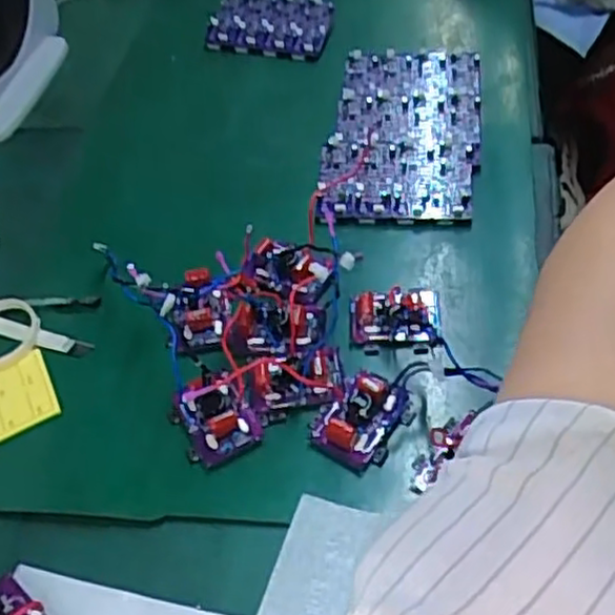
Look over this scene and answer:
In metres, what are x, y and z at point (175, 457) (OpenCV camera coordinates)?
(-0.132, 0.150, 0.770)

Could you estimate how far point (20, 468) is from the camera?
77.7 cm

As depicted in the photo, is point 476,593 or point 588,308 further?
point 588,308

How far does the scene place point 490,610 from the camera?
0.180 metres

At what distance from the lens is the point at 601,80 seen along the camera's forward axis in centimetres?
155.5

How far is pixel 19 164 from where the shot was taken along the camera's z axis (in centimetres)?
114.2

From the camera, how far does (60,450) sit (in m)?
0.784

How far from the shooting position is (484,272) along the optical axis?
0.869 m

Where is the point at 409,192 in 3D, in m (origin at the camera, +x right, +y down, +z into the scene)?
(0.126, -0.141, 0.936)

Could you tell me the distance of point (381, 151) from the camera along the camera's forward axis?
3.195 ft

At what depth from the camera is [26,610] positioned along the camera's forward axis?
653 mm

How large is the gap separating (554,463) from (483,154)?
0.830m

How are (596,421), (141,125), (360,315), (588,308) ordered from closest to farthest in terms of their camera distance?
(596,421) < (588,308) < (360,315) < (141,125)

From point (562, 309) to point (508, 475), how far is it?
0.431ft

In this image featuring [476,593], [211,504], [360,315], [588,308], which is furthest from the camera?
[360,315]

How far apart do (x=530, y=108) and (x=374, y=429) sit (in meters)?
0.584

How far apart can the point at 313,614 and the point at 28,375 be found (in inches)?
16.27

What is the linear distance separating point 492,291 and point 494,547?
0.681 metres

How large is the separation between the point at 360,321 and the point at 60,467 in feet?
1.118

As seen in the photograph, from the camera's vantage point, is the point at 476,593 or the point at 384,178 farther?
the point at 384,178

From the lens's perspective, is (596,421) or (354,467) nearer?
(596,421)

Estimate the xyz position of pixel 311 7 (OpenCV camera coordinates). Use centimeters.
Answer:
(0.7, -46.6, 118.5)

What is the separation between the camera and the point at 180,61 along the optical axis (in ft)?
3.960
